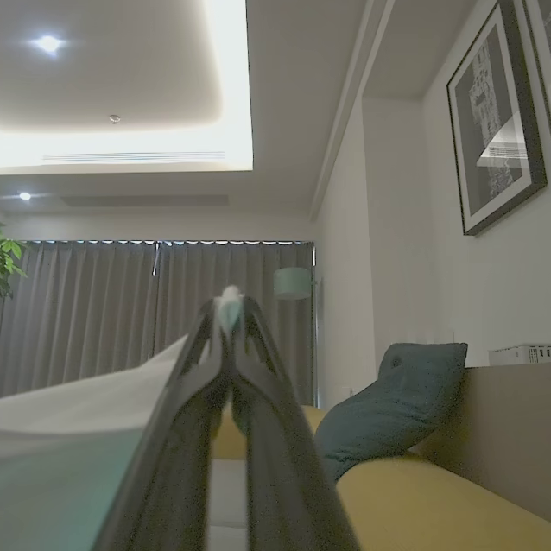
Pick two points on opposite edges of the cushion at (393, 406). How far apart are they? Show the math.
True span ~ 19.3 cm
Edge pixels: (370, 385), (425, 436)
Span in pixels = sqrt((425 - 370)**2 + (436 - 385)**2) = 75 px
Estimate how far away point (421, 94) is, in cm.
196.7
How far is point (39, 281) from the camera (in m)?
4.043
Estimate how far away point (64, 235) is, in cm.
411.3
